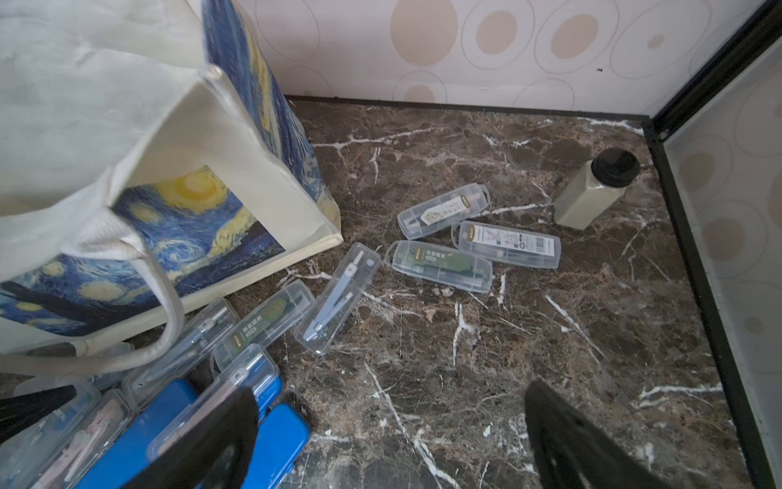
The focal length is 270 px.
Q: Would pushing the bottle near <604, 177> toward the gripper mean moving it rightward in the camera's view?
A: no
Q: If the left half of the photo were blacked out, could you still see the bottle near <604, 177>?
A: yes
